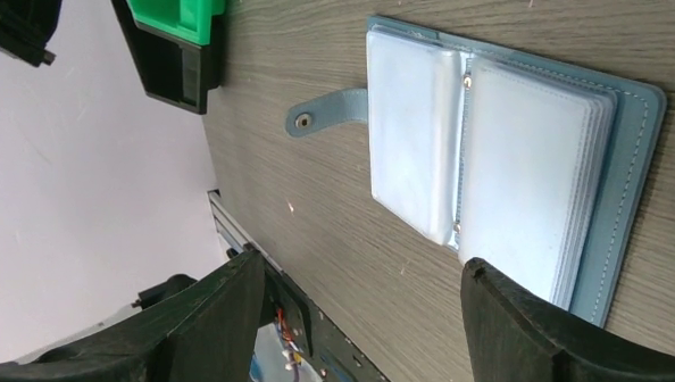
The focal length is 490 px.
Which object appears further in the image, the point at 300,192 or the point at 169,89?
the point at 169,89

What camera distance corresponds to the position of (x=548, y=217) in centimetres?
16.8

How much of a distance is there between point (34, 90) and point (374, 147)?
0.614m

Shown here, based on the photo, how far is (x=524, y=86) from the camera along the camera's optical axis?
0.536 ft

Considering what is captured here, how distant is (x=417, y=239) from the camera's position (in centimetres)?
27.9

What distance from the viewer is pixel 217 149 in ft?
2.283

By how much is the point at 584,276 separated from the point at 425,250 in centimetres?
11.3

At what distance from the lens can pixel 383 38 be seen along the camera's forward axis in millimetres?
234

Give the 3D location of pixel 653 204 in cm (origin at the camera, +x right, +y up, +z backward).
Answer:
(9.8, -0.4, -14.4)

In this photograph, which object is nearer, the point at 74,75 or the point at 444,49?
the point at 444,49

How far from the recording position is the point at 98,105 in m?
0.733

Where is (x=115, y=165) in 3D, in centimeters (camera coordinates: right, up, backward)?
(-33.5, 3.8, -76.6)

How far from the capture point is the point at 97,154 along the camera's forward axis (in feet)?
2.464

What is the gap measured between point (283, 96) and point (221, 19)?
0.446 feet

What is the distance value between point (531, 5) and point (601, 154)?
2.27 inches

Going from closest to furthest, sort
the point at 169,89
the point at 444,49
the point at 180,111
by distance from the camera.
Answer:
the point at 444,49 → the point at 169,89 → the point at 180,111

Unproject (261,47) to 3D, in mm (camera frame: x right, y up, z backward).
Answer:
(-62, 120, -418)

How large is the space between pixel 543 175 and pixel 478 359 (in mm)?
74

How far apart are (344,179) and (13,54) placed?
251 millimetres

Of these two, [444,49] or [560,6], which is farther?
[444,49]

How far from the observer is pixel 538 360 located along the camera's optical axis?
0.079 metres

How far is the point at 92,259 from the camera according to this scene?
792 mm

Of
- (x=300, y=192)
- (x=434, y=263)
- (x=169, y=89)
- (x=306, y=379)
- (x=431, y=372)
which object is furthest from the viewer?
(x=306, y=379)
